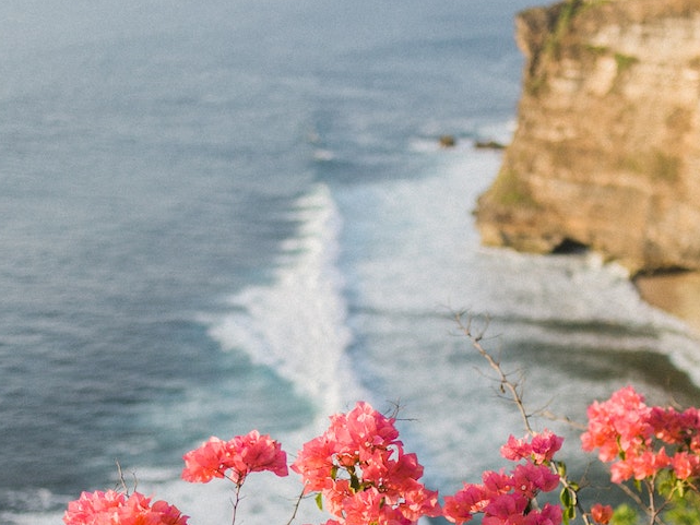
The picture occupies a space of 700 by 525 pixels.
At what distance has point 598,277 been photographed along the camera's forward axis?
35.0m

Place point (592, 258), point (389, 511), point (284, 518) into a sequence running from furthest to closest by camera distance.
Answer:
point (592, 258) → point (284, 518) → point (389, 511)

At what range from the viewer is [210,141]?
53.8 metres

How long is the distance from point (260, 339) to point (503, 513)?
26.6 metres

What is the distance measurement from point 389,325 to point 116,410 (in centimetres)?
1032

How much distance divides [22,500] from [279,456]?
62.9ft

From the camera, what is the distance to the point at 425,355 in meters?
29.7

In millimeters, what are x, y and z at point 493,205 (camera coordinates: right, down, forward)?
(5987, -2349, 39210)

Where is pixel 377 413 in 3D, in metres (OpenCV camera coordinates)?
(0.11, 0.62, 3.84)

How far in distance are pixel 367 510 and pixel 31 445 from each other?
21.5 metres

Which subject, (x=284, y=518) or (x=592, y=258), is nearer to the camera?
(x=284, y=518)

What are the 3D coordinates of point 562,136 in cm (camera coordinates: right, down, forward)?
(871, -510, 3838)

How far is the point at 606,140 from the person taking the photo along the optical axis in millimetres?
36637

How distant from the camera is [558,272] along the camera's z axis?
35968 millimetres

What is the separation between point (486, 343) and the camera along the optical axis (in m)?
28.8

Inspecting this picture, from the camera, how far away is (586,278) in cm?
3504

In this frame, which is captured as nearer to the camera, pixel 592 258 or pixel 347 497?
pixel 347 497

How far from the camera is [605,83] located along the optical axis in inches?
1466

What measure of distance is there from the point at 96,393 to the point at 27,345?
376 cm

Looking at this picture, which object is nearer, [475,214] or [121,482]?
[121,482]

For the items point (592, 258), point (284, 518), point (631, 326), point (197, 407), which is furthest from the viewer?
point (592, 258)

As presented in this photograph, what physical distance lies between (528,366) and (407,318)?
5022 mm

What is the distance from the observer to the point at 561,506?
4.22m
